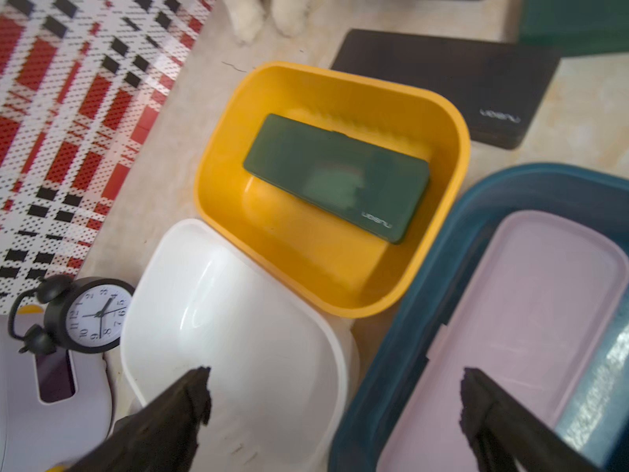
- Estimate how far pixel 192,238 lies from the alarm clock at 93,315 in the physical scene.
- About 17.4cm
- Is it the alarm clock at 93,315 or pixel 506,31 that's farther from the camera?
- The alarm clock at 93,315
- I'd like the distance from the camera to pixel 255,75.
- About 27.6cm
- Can you tell me which is farther away, pixel 433,310 or pixel 192,238?
- Pixel 192,238
- Which of the two, pixel 123,421 or pixel 573,185, is further from the camera?
- Pixel 123,421
